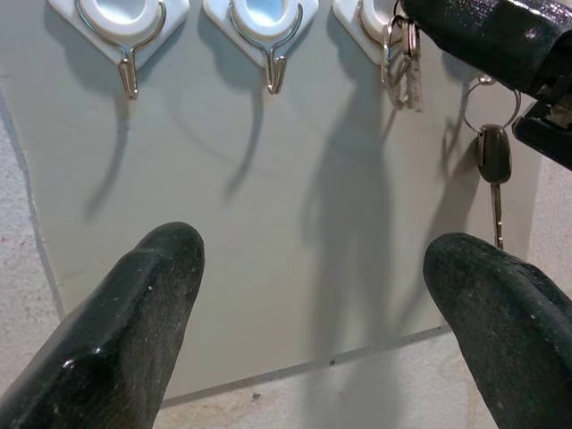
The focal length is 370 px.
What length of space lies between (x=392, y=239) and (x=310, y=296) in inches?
2.36

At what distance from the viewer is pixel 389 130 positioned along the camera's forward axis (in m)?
0.199

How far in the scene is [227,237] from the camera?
18.8cm

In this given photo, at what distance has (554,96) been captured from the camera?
130mm

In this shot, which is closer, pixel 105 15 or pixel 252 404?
pixel 105 15

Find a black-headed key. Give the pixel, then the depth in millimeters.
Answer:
(492,166), 200 millimeters

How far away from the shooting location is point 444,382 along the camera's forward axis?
27.3 centimetres

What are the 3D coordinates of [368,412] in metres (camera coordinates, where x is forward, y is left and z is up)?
(0.257, -0.057, -0.142)

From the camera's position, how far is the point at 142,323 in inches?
2.50

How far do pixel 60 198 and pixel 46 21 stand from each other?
2.81 inches

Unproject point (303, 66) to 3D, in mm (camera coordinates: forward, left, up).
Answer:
(176, -7, 71)

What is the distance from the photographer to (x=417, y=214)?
22.0cm

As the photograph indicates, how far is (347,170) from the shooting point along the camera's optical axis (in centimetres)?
19.9

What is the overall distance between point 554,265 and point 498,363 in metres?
0.260

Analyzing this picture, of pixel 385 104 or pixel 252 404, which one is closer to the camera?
pixel 385 104

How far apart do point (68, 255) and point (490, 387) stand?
0.172m

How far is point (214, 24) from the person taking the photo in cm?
16.0

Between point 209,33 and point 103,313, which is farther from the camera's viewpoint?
point 209,33
